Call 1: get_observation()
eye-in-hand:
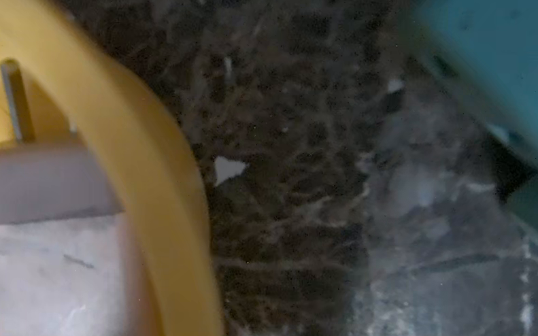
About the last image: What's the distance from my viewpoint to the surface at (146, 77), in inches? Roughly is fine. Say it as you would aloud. Four inches.
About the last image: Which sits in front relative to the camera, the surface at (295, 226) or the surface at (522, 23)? The surface at (522, 23).
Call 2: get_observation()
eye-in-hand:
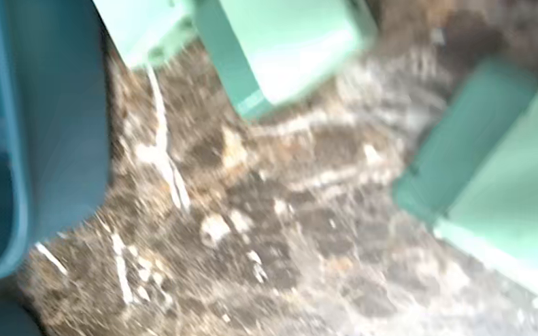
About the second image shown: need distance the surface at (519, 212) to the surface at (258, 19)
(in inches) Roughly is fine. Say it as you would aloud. Three inches.
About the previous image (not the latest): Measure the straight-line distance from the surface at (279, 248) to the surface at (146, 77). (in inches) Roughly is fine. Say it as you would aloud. Two inches.
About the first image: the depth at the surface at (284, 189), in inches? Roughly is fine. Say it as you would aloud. Four inches.
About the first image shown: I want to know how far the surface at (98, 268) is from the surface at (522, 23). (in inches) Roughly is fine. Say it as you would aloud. Three inches.
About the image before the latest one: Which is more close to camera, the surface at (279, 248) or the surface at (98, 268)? The surface at (98, 268).
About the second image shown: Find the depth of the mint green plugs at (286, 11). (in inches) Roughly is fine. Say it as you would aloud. Six inches.
